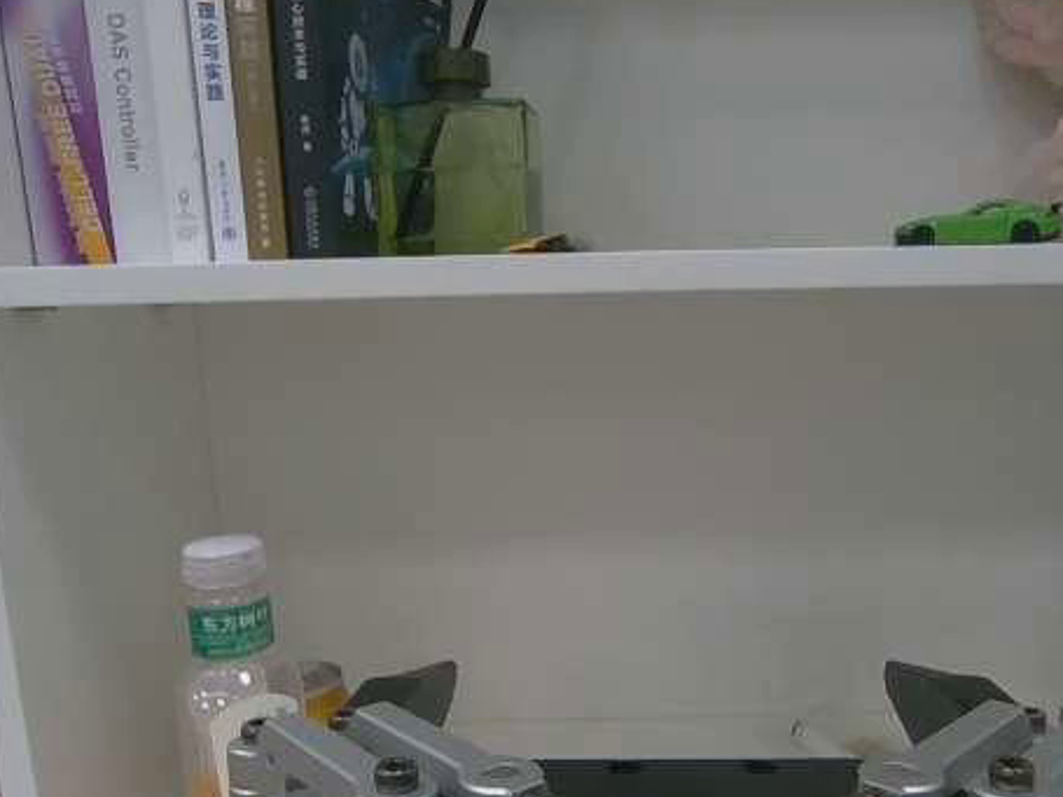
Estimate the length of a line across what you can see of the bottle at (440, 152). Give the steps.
Physical size ≈ 8.9 cm
Edges: (379, 154), (535, 149)
Size in the image = √((535 − 379)² + (154 − 149)²) = 156 px
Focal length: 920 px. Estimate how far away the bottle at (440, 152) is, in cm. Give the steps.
Depth = focal length × physical size / size in the image = 920 × 8.9 / 156 = 52.5 cm
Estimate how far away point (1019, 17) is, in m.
0.59
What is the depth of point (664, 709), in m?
0.71
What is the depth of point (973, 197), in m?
0.64
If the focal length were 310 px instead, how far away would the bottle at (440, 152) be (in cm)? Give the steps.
Depth = focal length × physical size / size in the image = 310 × 8.9 / 156 = 17.7 cm
